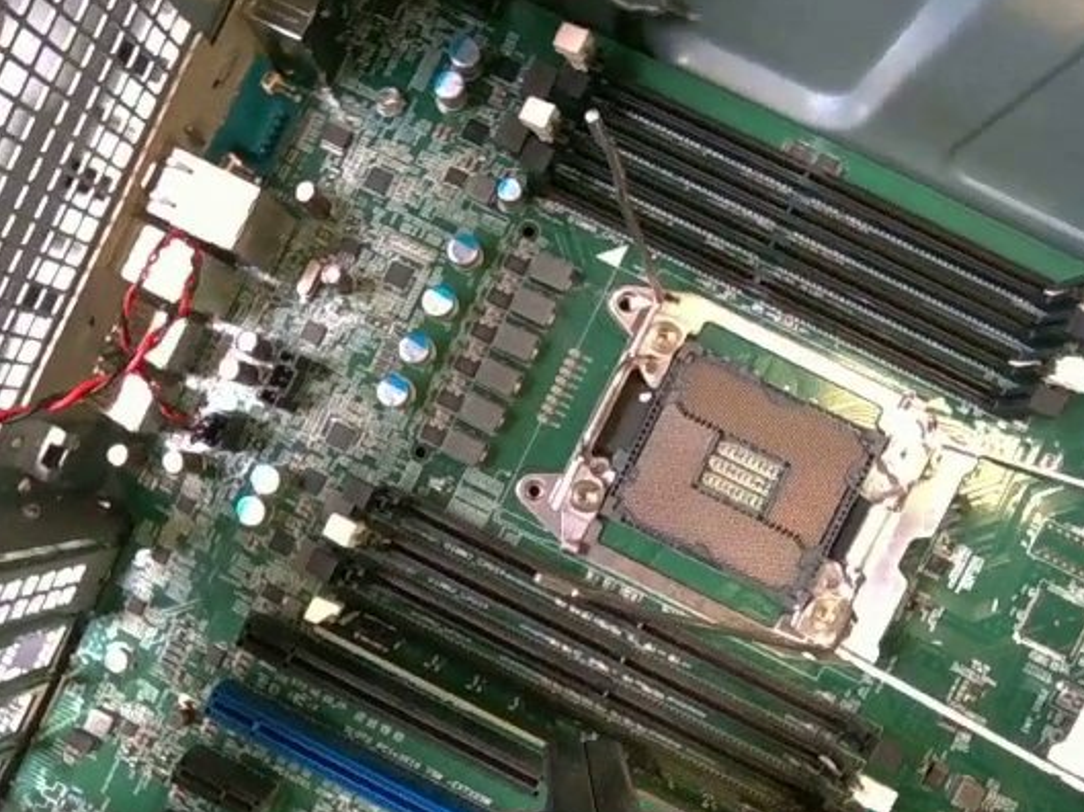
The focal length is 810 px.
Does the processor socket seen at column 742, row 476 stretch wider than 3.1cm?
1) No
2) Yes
2) Yes
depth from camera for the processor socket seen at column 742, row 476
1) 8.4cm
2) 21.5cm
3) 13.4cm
2) 21.5cm
